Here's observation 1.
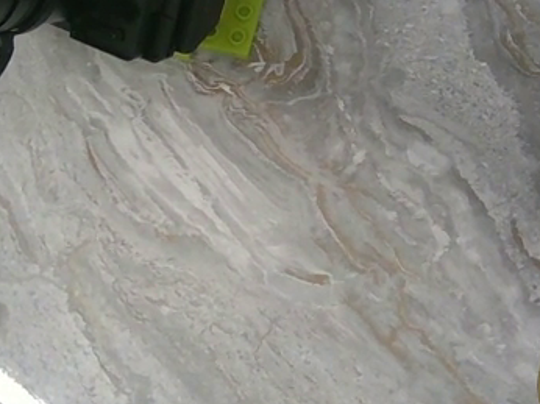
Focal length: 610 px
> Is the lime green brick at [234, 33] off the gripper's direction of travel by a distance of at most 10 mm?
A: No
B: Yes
A
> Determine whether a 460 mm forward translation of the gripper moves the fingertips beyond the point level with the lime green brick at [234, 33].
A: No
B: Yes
B
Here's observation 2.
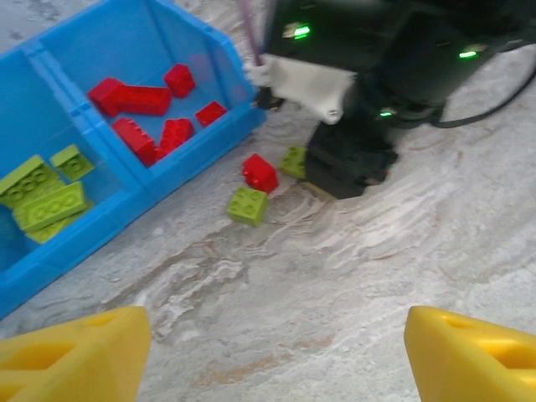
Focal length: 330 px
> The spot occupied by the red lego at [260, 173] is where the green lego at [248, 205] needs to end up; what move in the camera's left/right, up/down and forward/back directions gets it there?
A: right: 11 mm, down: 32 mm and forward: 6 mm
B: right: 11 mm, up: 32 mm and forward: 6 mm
B
